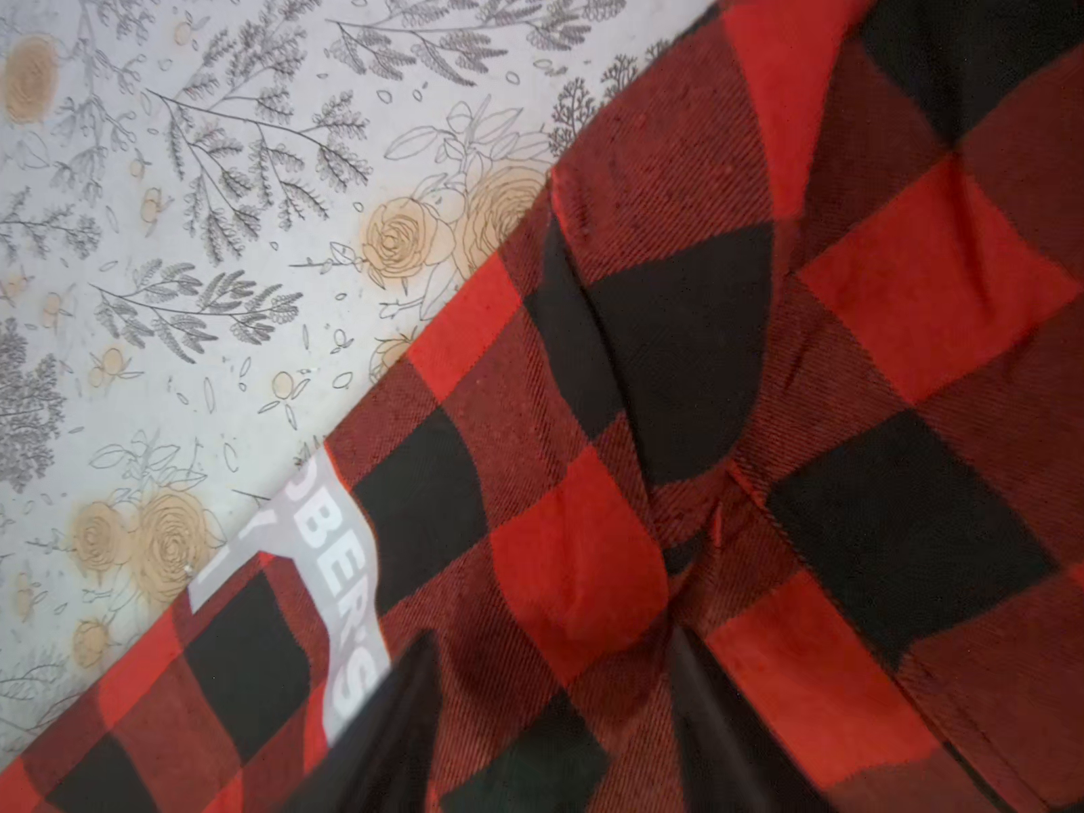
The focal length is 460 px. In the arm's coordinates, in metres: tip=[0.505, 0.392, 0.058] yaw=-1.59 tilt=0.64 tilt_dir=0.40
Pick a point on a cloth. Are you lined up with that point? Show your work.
Cloth: pixel (803, 402)
Going straight down, the gripper lands at: (586, 603)
Gap right in the picture ≈ 0.056 m
Gap up in the picture ≈ 0.050 m
Picture right, in the arm's axes = (cos(yaw), sin(yaw)) = (cos(-1.59), sin(-1.59)) = (-0.019, -1.000)
Picture up, in the arm's axes = (-sin(yaw), cos(yaw)) = (1.000, -0.019)
Move = gap right * picture right + gap up * picture up = 0.056 * (-0.019, -1.000) + 0.050 * (1.000, -0.019) = (0.049, -0.057) m
New position = tip + move = (0.505, 0.392) + (0.049, -0.057) = (0.554, 0.335) m
Length of the move = sqrt(0.049^2 + (-0.057)^2) = 0.075 m
Lined up (within 0.02 m)? 0.075 >= 0.02, so no
